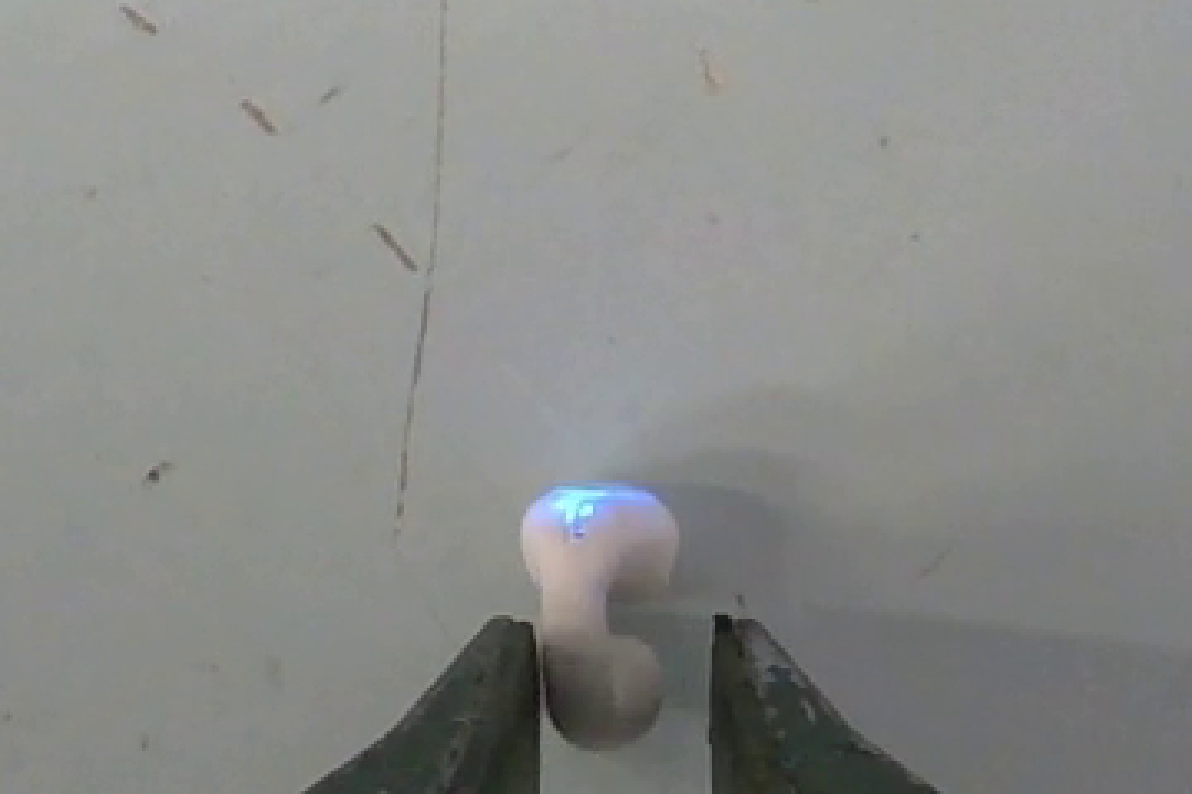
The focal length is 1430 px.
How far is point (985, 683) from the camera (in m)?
0.158
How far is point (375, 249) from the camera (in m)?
0.150
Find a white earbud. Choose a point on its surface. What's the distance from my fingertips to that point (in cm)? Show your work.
Where the fingertips would meet: pixel (622, 650), depth ≈ 14.9 cm
White earbud: pixel (600, 537), depth ≈ 14.9 cm
Forward = object depth − fingertip depth = 14.9 − 14.9 = 0.0 cm
Right of the fingertips ≈ -0.2 cm
Down from the fingertips ≈ -1.2 cm
Total distance = √(forward² + right² + down²) = √(0.0² + (-0.2)² + (-1.2)²) = 1.2 cm
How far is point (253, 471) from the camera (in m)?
0.151
